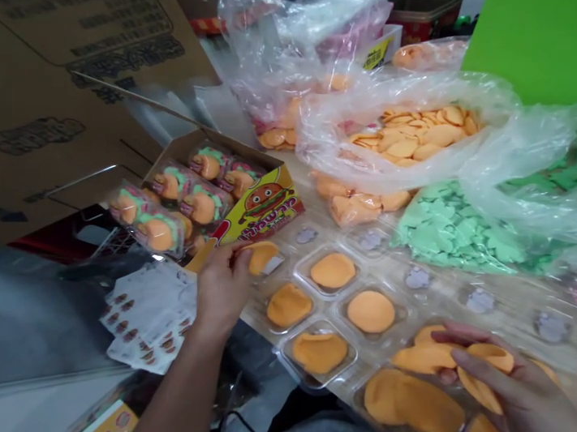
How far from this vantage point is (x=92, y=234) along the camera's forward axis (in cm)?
142.5

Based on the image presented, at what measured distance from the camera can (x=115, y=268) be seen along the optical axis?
1093 millimetres

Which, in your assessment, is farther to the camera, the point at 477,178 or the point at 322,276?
the point at 322,276

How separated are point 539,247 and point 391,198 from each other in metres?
0.212

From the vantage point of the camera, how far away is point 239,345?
95.5 cm

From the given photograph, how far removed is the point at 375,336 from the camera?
0.298 meters

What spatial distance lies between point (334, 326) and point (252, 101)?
0.551m

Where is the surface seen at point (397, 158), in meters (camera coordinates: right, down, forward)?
(0.191, -0.134, 0.426)

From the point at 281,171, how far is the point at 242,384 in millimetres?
991

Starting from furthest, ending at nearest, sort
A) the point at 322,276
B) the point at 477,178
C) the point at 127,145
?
the point at 127,145 → the point at 322,276 → the point at 477,178

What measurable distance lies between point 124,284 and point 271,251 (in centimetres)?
68.7

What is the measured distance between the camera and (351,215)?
15.23 inches

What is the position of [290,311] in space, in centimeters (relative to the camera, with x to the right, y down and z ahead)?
(0.4, 17.2, 34.2)

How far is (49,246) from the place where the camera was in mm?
1229

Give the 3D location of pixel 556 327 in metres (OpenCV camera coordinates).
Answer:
(0.321, 0.179, 0.253)

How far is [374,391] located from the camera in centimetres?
25.6

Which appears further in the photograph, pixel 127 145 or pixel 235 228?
pixel 127 145

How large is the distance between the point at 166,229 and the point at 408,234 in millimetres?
330

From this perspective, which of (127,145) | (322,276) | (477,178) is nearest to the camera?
(477,178)

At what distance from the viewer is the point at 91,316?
0.808 metres

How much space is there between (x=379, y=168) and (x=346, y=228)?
126mm

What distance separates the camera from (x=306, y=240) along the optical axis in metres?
0.425
